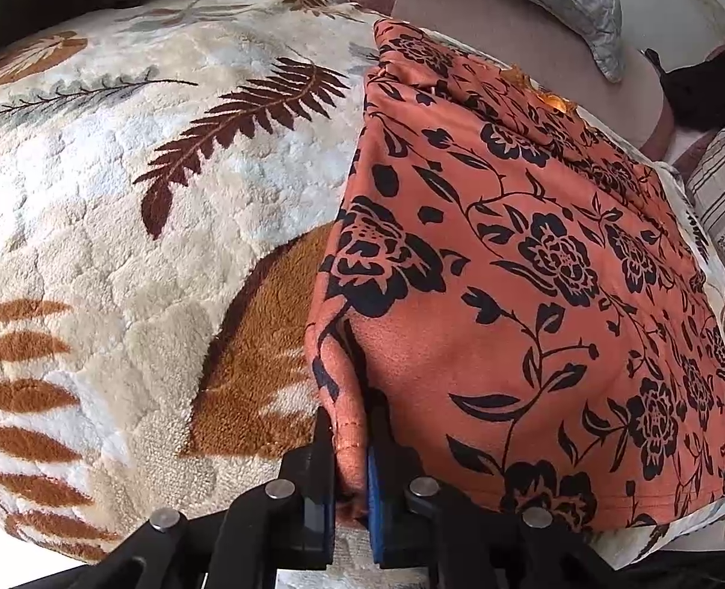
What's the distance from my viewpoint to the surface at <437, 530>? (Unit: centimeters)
6.2
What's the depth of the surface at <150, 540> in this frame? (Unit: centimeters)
5.2
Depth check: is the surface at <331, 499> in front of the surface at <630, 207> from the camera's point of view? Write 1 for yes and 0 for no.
1
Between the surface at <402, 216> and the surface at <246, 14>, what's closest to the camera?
surface at <402, 216>
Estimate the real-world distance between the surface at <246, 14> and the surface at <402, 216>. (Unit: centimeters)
30.8
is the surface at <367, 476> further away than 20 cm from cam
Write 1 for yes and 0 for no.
0
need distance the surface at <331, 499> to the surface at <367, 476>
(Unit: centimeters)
2.0
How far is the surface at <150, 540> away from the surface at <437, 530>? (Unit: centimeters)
5.8
